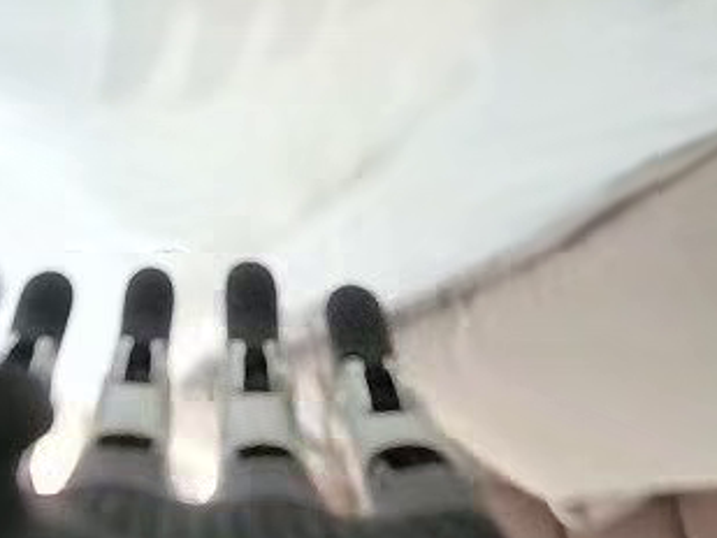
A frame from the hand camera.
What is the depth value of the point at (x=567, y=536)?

1.175m.

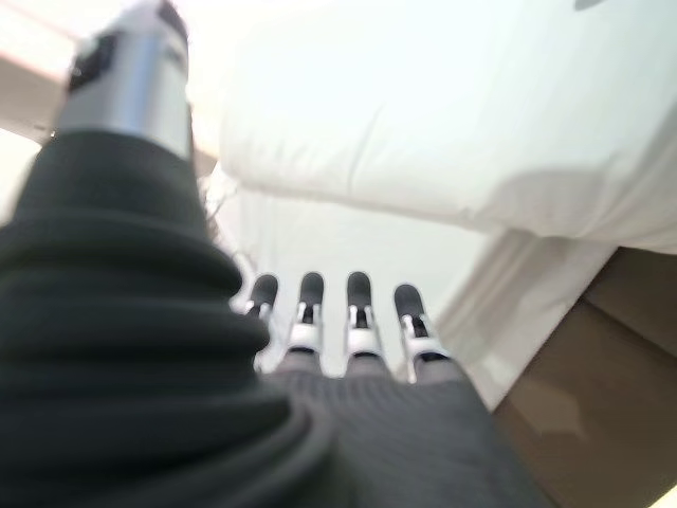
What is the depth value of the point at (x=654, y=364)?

0.357m.

